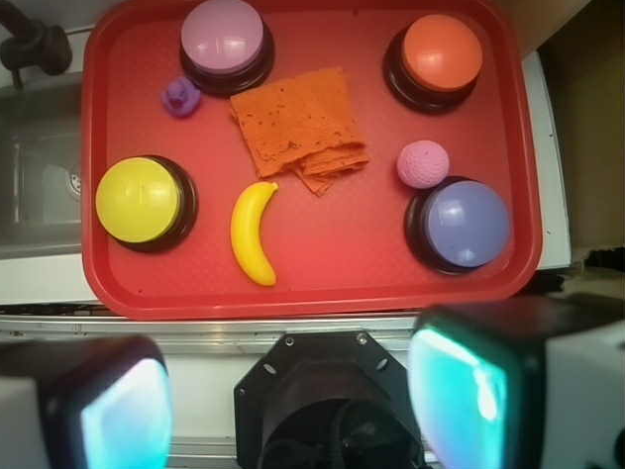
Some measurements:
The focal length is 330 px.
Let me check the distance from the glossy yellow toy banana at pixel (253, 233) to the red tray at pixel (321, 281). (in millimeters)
72 millimeters or so.
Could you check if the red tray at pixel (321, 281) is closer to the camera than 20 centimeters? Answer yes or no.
No.
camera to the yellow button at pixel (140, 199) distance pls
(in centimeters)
I'd say 25 centimeters.
